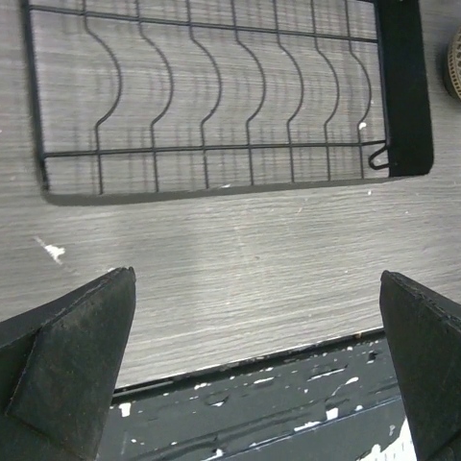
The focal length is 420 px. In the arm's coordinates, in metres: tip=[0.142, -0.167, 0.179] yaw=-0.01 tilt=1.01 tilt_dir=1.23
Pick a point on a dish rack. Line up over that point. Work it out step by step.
Dish rack: at (202, 98)
Where the gripper would land: (152, 270)
Error right in the picture ≈ 0.035 m
Error up in the picture ≈ 0.131 m
Picture right, in the arm's axes = (cos(yaw), sin(yaw)) = (cos(-0.01), sin(-0.01)) = (1.000, -0.010)
Picture up, in the arm's axes = (-sin(yaw), cos(yaw)) = (0.010, 1.000)
Move = error right * picture right + error up * picture up = 0.035 * (1.000, -0.010) + 0.131 * (0.010, 1.000) = (0.036, 0.131) m
Goal = tip + move = (0.142, -0.167) + (0.036, 0.131) = (0.178, -0.036) m
Distance to move = sqrt(0.036^2 + 0.131^2) = 0.136 m
Lined up to begin with (within 0.02 m)? 0.136 >= 0.02, so no
